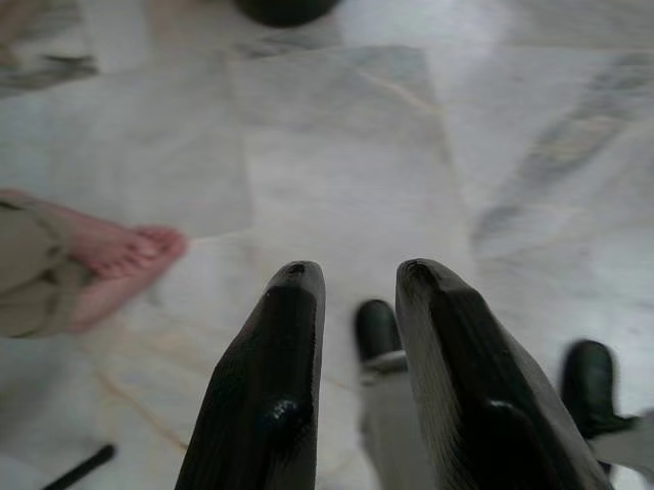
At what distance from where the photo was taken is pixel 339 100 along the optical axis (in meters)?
0.676

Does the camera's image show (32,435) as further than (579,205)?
Yes

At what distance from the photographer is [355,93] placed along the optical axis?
2.211 ft

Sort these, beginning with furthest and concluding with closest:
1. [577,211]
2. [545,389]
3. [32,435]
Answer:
[32,435], [577,211], [545,389]

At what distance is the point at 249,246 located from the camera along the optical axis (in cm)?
66.5

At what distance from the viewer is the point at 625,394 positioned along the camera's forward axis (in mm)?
593

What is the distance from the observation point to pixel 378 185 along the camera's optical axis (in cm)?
65.4

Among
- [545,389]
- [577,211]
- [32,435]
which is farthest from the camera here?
[32,435]

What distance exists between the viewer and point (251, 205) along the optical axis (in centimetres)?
67.4

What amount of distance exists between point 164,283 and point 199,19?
52.4cm

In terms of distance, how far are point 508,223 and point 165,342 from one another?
0.569 meters

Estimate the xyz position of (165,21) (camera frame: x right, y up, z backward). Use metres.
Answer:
(-0.333, 0.453, -0.820)

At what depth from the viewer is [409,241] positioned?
643 millimetres

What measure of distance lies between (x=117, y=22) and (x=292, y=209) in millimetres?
566

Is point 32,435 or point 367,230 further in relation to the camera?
point 32,435

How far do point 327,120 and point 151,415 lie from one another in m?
0.555

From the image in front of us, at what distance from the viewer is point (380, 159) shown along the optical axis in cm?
65.8

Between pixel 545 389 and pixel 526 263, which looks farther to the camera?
pixel 526 263

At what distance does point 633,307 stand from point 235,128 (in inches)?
26.75

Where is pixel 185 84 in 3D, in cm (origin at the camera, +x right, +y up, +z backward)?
(-27.9, 31.3, -78.5)

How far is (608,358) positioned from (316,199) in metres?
0.482

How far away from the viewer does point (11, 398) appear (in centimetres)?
76.3

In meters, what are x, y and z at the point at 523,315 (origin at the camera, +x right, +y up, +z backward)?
(0.283, -0.099, -0.616)
